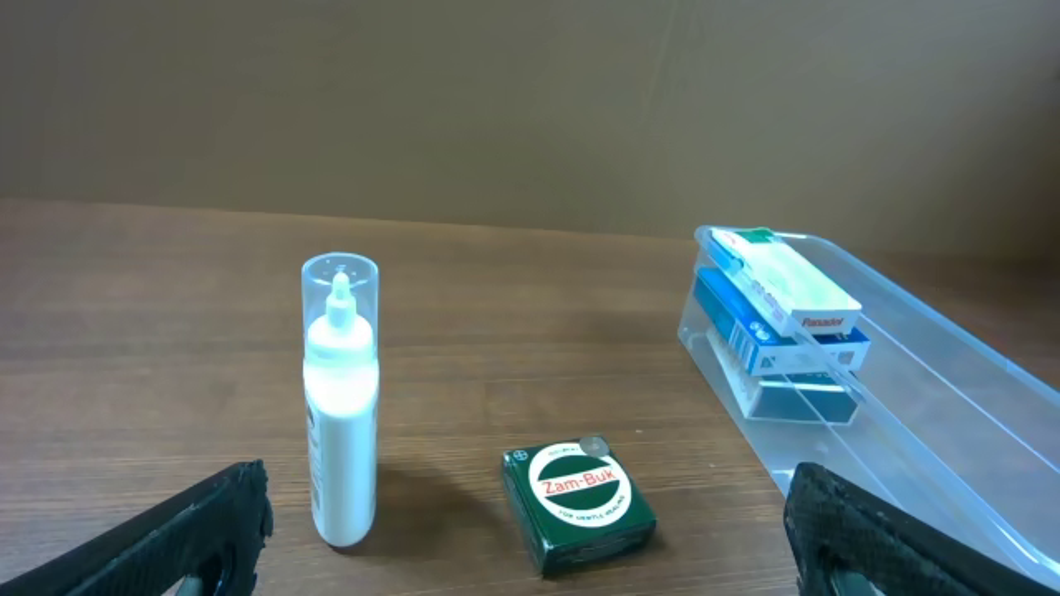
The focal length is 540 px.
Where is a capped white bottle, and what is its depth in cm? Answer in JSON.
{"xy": [338, 406], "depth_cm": 21.2}
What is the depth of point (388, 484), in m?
0.297
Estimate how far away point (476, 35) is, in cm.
52.2
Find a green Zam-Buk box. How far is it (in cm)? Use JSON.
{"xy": [578, 507], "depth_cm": 27.3}
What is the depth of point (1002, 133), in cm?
69.1
